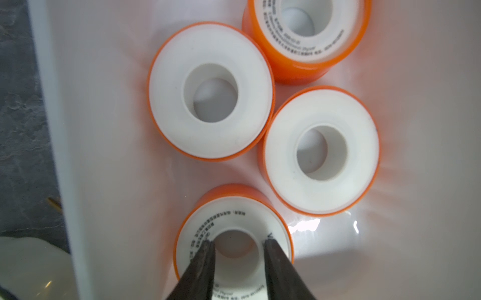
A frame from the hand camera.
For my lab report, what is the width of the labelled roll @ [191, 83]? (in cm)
6.9 cm, roughly.
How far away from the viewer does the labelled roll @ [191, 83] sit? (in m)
The depth is 0.099 m.
